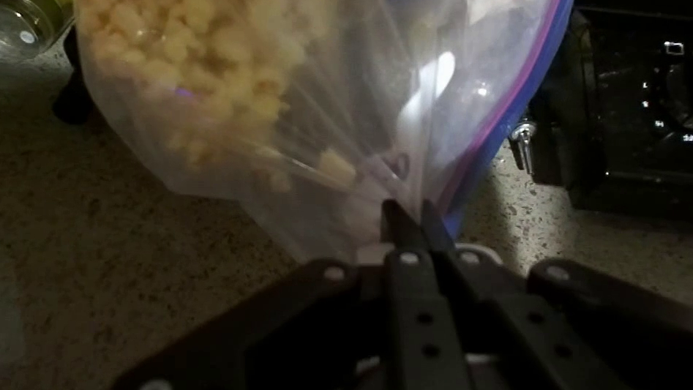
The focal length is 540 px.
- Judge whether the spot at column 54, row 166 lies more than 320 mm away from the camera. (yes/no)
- yes
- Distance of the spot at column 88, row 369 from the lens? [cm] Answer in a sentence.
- The distance from the camera to the spot at column 88, row 369 is 39.0 cm.
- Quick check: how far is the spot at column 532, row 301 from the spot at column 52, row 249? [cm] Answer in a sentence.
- Between the spot at column 532, row 301 and the spot at column 52, row 249, the distance is 43.8 cm.
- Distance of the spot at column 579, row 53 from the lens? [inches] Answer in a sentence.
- The camera sees the spot at column 579, row 53 at a depth of 19.3 in.
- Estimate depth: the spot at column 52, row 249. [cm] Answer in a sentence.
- In this image, the depth of the spot at column 52, row 249 is roughly 43.9 cm.
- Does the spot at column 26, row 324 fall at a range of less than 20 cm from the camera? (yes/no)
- no
